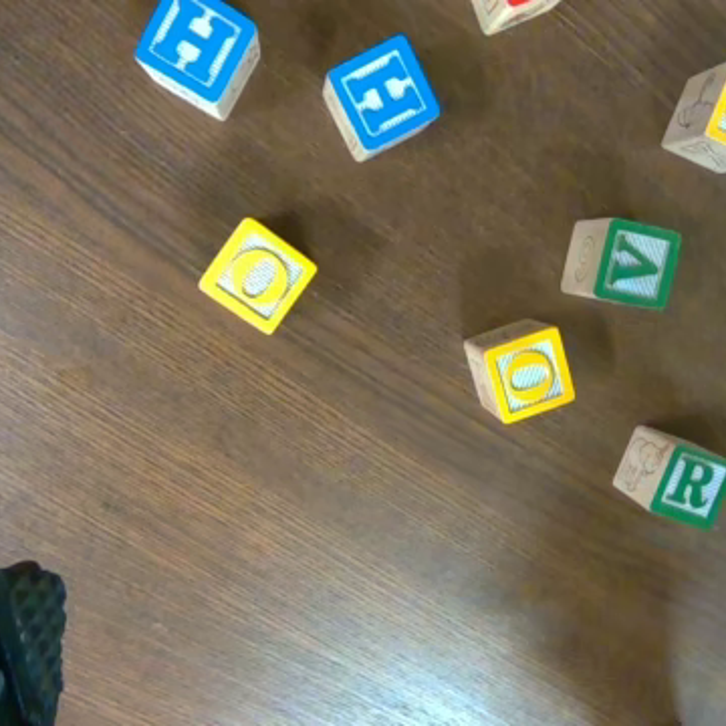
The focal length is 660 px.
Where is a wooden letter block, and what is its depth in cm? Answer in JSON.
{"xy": [259, 273], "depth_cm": 22.8}
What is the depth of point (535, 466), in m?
0.287
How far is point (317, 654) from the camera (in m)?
0.289
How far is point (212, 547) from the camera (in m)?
0.274
